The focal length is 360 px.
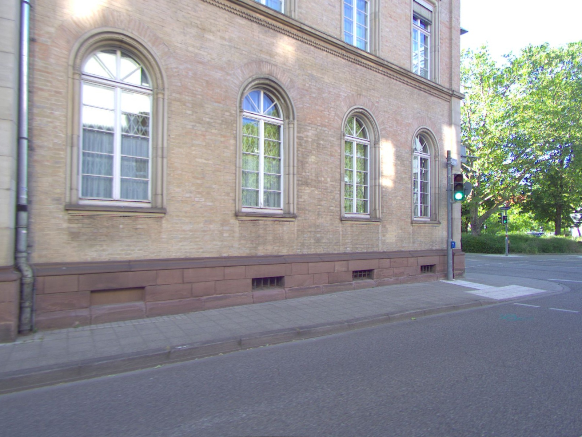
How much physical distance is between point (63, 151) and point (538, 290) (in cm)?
1163

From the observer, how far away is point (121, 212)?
5.80m

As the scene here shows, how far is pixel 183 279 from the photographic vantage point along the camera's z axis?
6406 millimetres

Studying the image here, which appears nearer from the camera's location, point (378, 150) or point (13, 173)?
point (13, 173)

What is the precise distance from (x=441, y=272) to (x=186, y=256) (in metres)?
8.56

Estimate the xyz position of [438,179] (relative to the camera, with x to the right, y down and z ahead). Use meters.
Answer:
(4.81, -1.21, 11.98)

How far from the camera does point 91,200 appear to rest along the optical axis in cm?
573

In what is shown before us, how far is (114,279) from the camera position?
18.4ft

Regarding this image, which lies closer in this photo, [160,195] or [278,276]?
[160,195]

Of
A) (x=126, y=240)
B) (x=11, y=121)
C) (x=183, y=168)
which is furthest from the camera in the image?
(x=183, y=168)

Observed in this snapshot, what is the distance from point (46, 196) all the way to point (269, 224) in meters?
4.10

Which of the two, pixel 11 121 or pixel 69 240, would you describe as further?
pixel 69 240

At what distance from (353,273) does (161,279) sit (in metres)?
5.19

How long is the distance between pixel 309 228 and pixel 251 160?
2.02 m

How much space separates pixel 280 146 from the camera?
8.18 metres

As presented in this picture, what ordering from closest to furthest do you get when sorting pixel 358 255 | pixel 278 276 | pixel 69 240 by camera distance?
pixel 69 240
pixel 278 276
pixel 358 255

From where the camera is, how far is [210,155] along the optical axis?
22.5 ft

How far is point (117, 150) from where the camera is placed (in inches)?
241

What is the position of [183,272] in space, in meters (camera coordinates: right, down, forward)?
(-1.95, 0.94, 6.36)

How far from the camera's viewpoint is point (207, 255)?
22.2 feet

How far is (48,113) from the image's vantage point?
5.20m

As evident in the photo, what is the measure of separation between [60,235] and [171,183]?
1924 millimetres

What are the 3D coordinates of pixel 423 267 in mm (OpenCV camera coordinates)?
(4175, 1486, 11526)
